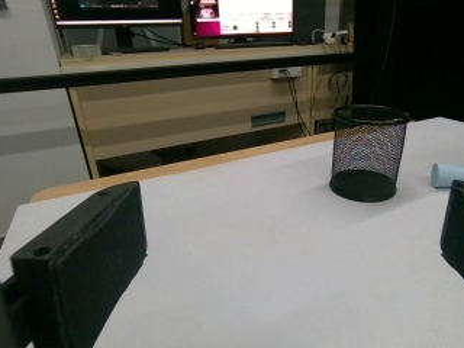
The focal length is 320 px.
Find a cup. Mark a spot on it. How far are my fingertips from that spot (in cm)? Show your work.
Where the fingertips would meet: at (285, 194), depth ≈ 11.4 cm
Cup: at (370, 125), depth ≈ 33.2 cm
Ahead = object depth - fingertip depth = 33.2 - 11.4 = 21.8 cm
Right of the fingertips ≈ 10.8 cm
Down from the fingertips ≈ -5.9 cm
Total distance = √(ahead² + right² + down²) = √(21.8² + 10.8² + (-5.9)²) = 25.0 cm
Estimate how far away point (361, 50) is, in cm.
146.8
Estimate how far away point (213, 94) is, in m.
1.516
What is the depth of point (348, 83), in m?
1.840
